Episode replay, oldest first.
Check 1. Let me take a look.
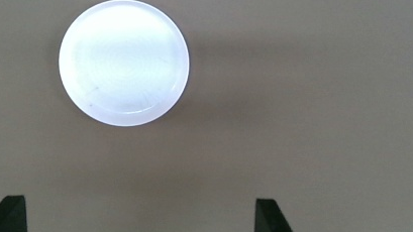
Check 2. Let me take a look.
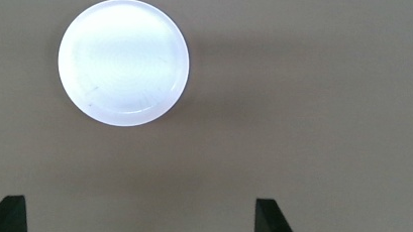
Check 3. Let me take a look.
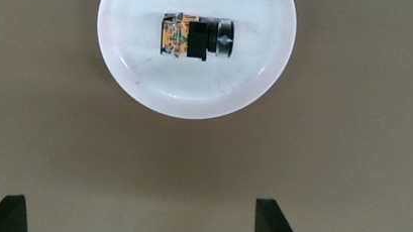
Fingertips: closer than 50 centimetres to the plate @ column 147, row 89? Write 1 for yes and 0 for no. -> 1
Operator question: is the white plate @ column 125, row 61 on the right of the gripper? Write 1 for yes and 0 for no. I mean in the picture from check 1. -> 0
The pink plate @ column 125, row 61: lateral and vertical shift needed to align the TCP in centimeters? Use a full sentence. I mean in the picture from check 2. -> For a straight-on approach to the pink plate @ column 125, row 61, shift the end effector 5.1 centimetres to the left and 2.0 centimetres up.
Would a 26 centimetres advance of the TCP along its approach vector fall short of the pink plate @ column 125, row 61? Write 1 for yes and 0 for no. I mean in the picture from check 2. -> 1
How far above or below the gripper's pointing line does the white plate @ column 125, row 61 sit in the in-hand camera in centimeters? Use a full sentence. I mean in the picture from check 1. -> In end-effector coordinates, the vertical delta from the gripper's pointing axis to the white plate @ column 125, row 61 is 2.0 centimetres up.
